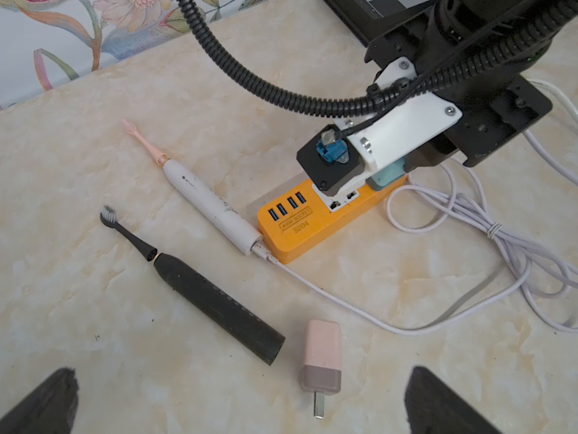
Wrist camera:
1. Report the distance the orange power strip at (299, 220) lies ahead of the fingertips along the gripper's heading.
Looks like 8.1 in.
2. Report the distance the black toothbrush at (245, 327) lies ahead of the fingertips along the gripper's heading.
Looks like 5.5 in.
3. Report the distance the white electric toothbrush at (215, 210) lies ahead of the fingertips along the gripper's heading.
Looks like 9.1 in.
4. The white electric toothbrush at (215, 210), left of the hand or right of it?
My answer: left.
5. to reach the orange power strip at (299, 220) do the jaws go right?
yes
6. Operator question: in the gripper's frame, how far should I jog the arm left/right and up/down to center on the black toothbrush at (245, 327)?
The in-plane displacement from the gripper axis to the black toothbrush at (245, 327) amounts to 0.1 in to the right and 5.0 in down.
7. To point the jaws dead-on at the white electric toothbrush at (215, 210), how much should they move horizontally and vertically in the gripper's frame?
Shift 1.1 in to the left and 2.9 in down.
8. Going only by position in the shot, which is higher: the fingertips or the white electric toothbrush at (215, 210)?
In the shot, the white electric toothbrush at (215, 210) appears higher than the fingertips.
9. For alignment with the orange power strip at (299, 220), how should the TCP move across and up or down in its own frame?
The sideways and vertical offset from the gripper's axis to the orange power strip at (299, 220) is 2.0 in to the right and 2.7 in down.
